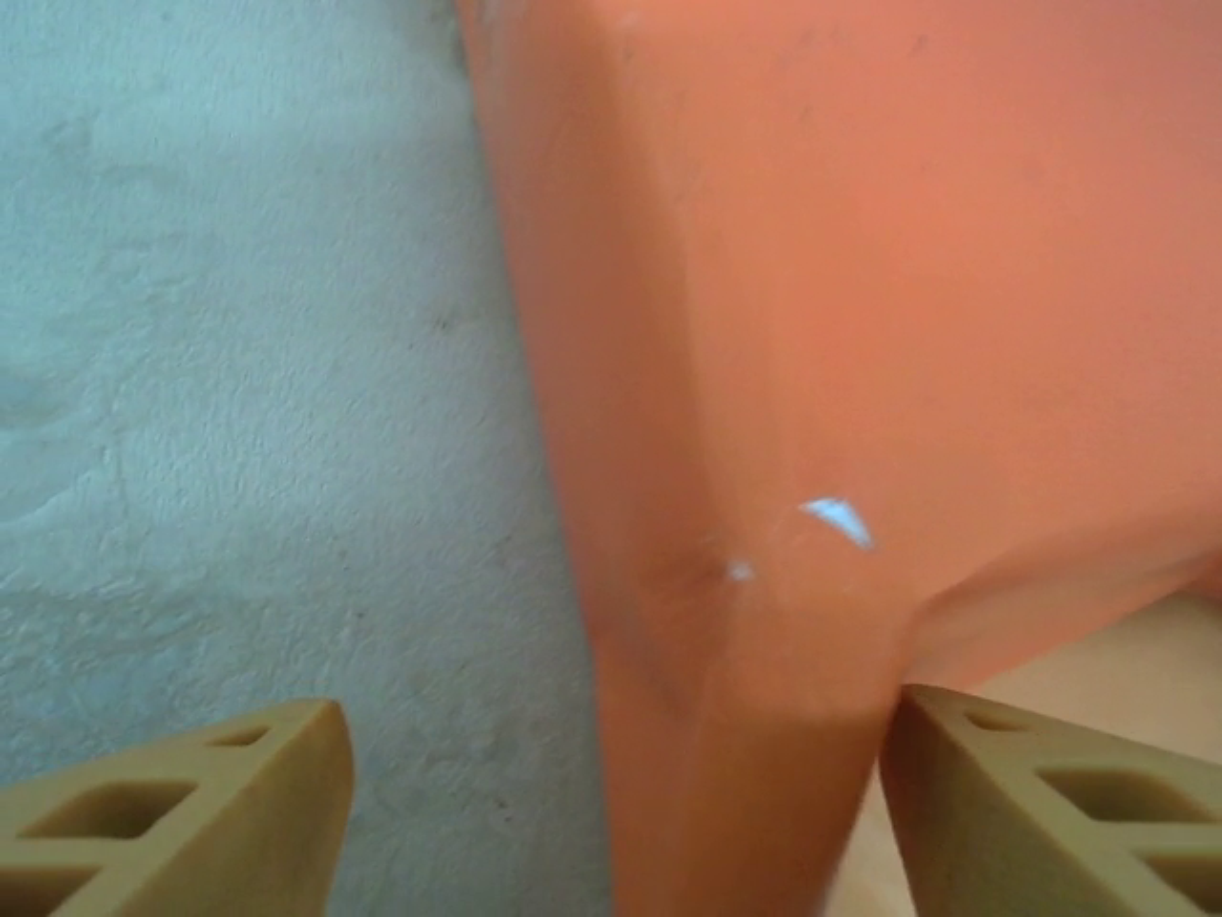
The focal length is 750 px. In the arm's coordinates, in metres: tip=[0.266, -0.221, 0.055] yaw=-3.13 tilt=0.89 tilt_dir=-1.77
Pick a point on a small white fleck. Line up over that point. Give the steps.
Small white fleck: pixel (833, 511)
Going straight down, the gripper lands at: (556, 737)
Offset right in the picture: about 0.015 m
Offset up in the picture: about 0.018 m
Picture right, in the arm's axes = (cos(yaw), sin(yaw)) = (cos(-3.13), sin(-3.13)) = (-1.000, -0.012)
Picture up, in the arm's axes = (-sin(yaw), cos(yaw)) = (0.012, -1.000)
Move = offset right * picture right + offset up * picture up = 0.015 * (-1.000, -0.012) + 0.018 * (0.012, -1.000) = (-0.015, -0.018) m
Target = tip + move = (0.266, -0.221) + (-0.015, -0.018) = (0.251, -0.239) m
Length of the move = sqrt((-0.015)^2 + (-0.018)^2) = 0.023 m
Lined up to begin with (within 0.02 m)? 0.023 >= 0.02, so no
